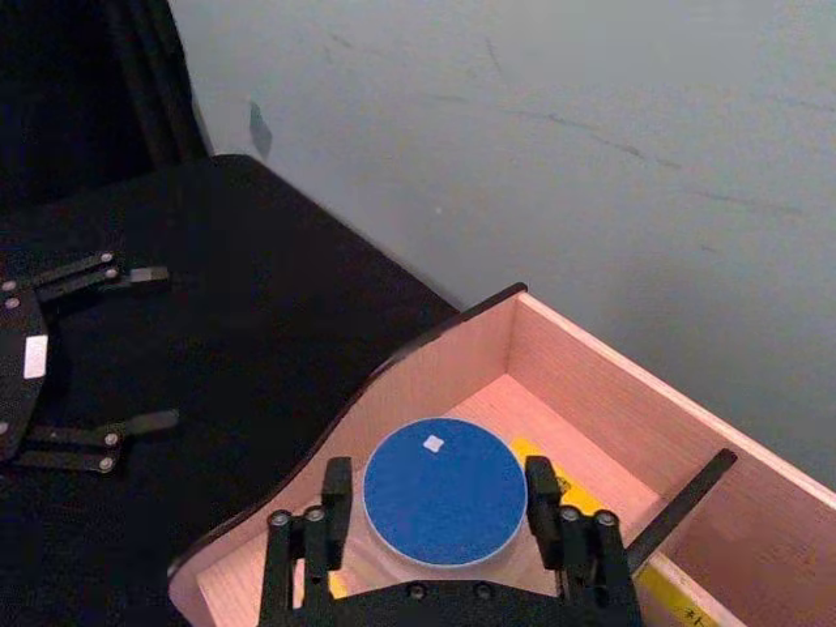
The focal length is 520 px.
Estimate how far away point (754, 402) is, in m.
0.270
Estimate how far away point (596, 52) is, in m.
0.257
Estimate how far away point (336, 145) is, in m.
0.508
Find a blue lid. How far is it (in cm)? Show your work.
Pixel: (446, 490)
Endpoints: (363, 491), (525, 491)
Span in the image = 525 - 363 = 162 px
Actual span ≈ 4.5 cm
Distance from the camera = focal length × actual span / span in the image = 520 × 4.5 / 162 = 14.4 cm
